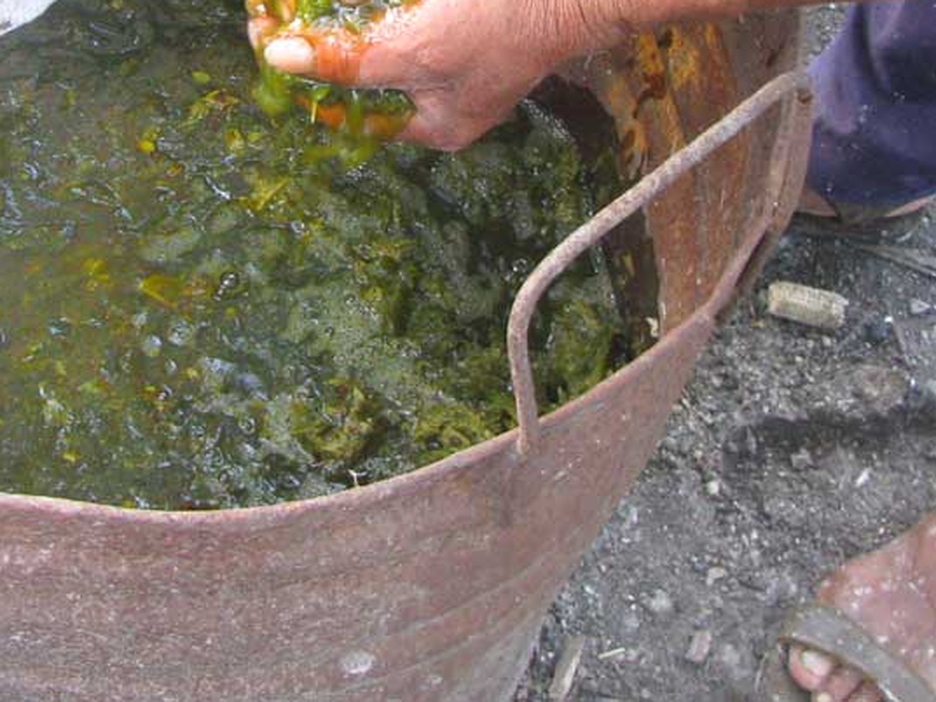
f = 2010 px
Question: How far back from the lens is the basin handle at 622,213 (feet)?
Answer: 2.6

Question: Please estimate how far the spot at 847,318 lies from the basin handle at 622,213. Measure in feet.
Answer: 2.0

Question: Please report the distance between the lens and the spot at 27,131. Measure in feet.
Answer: 4.1

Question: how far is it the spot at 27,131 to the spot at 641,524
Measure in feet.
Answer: 1.5

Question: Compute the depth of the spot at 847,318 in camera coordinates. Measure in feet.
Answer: 4.5

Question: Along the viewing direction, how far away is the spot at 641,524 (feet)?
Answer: 4.2

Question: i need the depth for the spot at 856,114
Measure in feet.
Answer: 4.4

